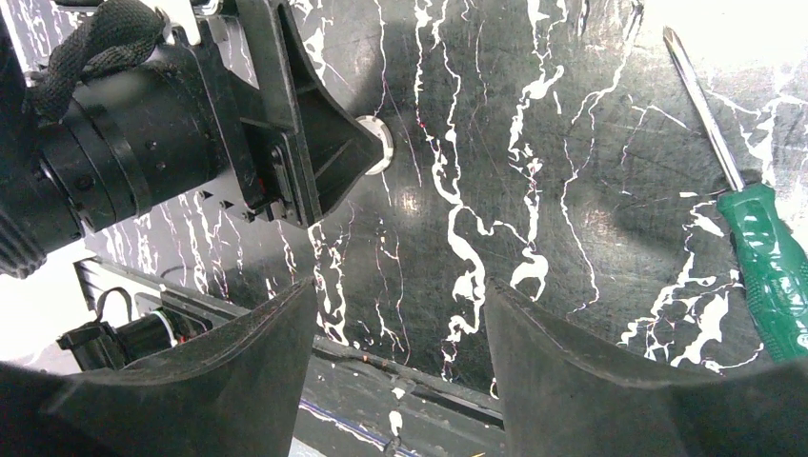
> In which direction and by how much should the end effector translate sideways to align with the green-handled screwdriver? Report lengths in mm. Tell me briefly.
146 millimetres to the right, roughly.
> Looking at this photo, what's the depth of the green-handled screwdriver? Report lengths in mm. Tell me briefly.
I'd estimate 160 millimetres.
